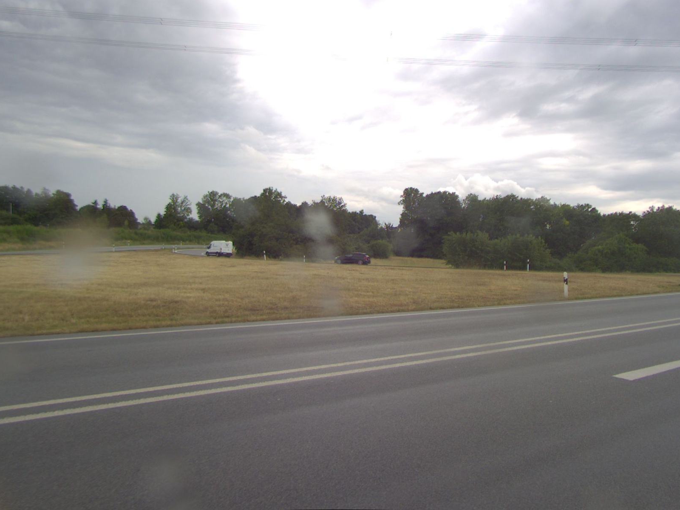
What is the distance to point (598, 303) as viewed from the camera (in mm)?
13335

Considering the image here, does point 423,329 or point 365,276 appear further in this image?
point 365,276

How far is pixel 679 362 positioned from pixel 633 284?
2115 centimetres

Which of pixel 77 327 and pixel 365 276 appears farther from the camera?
pixel 365 276

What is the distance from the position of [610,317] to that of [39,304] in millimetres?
14695

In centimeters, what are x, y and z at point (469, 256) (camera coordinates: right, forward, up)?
(1900, 6137, -25)

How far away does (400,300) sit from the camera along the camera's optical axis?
47.1 ft

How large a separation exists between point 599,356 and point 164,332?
7371 mm

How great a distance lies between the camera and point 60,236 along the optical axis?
76.5 metres

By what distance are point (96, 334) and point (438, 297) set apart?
37.3 ft

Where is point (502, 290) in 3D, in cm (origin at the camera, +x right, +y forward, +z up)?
(707, 1823, -148)

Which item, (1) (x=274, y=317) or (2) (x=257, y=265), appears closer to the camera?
(1) (x=274, y=317)

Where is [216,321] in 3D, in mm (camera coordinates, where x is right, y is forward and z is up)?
(-2693, 9094, -1384)

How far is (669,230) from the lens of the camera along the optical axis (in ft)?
214

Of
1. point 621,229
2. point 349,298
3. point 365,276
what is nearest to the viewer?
point 349,298

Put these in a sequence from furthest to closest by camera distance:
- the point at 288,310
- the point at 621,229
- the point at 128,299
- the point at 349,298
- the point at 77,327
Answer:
the point at 621,229
the point at 349,298
the point at 128,299
the point at 288,310
the point at 77,327

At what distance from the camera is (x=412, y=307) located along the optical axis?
471 inches

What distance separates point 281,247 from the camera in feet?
220

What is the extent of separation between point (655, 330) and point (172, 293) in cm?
1321

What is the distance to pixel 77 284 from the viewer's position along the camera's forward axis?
15543 millimetres

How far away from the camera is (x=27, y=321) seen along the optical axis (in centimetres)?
911

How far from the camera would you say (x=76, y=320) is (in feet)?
30.8

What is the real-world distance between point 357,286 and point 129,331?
421 inches
